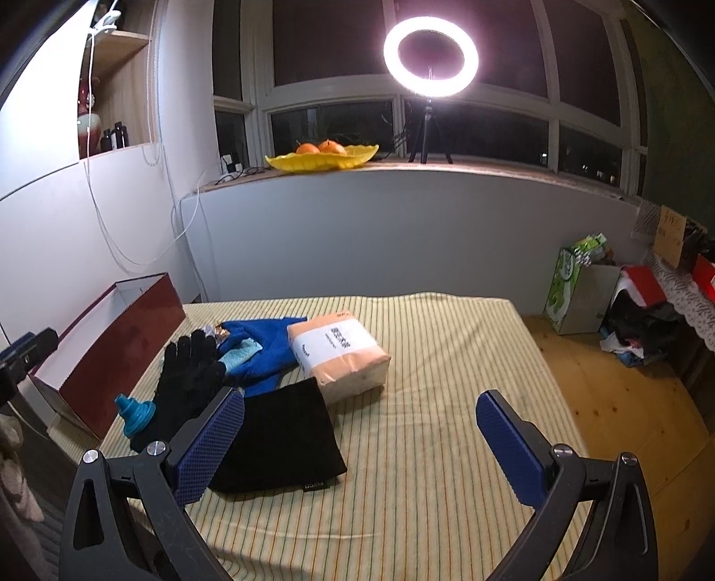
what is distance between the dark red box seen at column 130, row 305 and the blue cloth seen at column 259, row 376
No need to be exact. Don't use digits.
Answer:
two hundred fifty-six millimetres
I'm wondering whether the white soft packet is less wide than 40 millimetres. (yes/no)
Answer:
no
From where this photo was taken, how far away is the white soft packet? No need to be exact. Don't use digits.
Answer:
two hundred ninety-eight millimetres
